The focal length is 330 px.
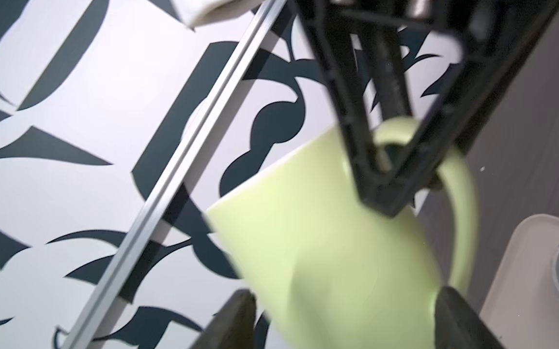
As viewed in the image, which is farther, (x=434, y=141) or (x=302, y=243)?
(x=302, y=243)

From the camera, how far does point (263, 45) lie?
0.56 meters

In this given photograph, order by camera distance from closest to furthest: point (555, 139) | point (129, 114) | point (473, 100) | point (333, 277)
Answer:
1. point (473, 100)
2. point (333, 277)
3. point (555, 139)
4. point (129, 114)

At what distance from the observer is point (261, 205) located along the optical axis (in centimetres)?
11.8

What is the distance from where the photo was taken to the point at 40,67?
1.754 ft

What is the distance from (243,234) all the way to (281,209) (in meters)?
0.02

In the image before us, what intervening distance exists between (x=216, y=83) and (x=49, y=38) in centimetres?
24.1

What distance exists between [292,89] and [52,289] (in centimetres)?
45.9

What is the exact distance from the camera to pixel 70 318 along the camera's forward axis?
595 mm

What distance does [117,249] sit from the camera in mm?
586

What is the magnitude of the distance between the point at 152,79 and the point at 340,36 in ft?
1.72

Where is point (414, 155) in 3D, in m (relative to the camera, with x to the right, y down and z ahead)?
(0.039, -0.005, 0.088)

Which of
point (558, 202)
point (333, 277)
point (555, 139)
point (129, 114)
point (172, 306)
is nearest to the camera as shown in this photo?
point (333, 277)

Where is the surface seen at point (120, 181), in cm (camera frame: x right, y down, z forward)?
(-23.8, 0.5, 57.1)

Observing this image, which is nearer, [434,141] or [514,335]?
[434,141]

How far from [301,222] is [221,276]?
0.53 m

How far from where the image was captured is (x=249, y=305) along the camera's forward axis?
0.10 meters

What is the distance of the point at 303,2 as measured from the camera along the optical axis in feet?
0.27

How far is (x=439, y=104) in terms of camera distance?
0.240 ft

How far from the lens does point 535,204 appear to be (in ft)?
1.18

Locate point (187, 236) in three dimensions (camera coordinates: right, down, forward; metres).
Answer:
(-0.144, 0.091, 0.598)

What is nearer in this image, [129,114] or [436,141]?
[436,141]

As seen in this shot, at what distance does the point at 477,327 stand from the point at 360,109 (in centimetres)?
6.0
